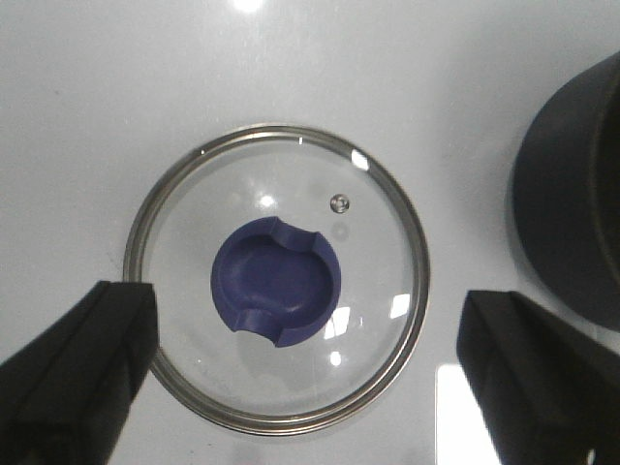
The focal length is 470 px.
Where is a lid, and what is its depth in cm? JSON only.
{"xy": [276, 232], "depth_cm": 22.5}
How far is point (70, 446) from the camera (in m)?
0.066
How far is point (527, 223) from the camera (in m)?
0.263
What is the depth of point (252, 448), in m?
0.273
